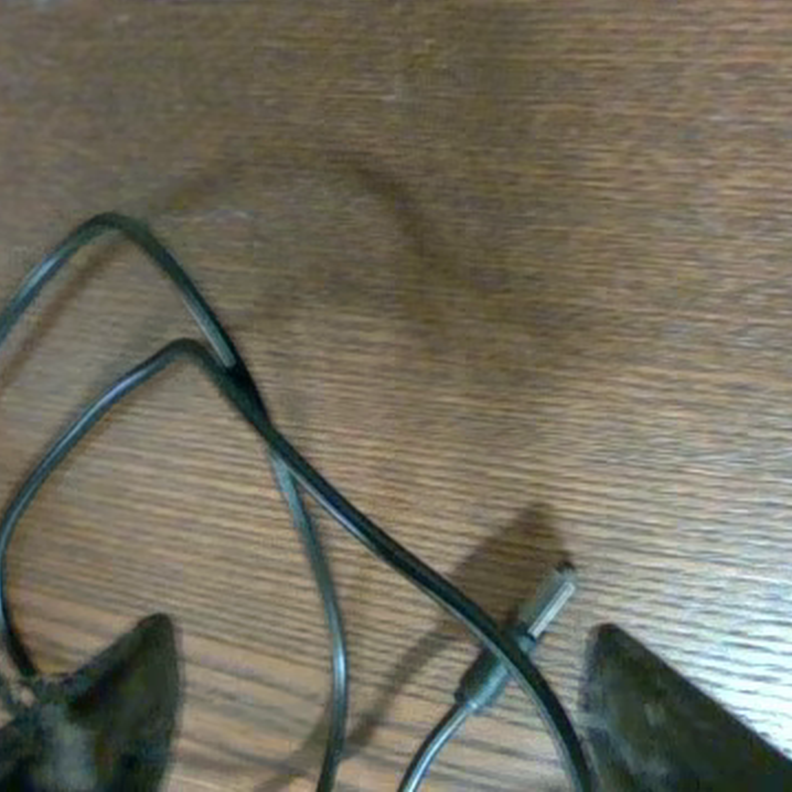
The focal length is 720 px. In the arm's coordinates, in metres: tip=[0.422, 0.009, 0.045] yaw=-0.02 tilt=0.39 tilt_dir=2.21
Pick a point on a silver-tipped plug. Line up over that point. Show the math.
Silver-tipped plug: at (539, 605)
Going straight down, the gripper lands at: (451, 533)
Gap right in the picture ~ 0.018 m
Gap up in the picture ~ -0.013 m
Picture right, in the arm's axes = (cos(yaw), sin(yaw)) = (cos(-0.02), sin(-0.02)) = (1.000, -0.020)
Picture up, in the arm's axes = (-sin(yaw), cos(yaw)) = (0.020, 1.000)
Move = gap right * picture right + gap up * picture up = 0.018 * (1.000, -0.020) + (-0.013) * (0.020, 1.000) = (0.018, -0.013) m
Goal = tip + move = (0.422, 0.009) + (0.018, -0.013) = (0.440, -0.004) m
Length of the move = sqrt(0.018**2 + (-0.013)**2) = 0.022 m
Lined up already (within 0.02 m)? 0.022 >= 0.02, so no
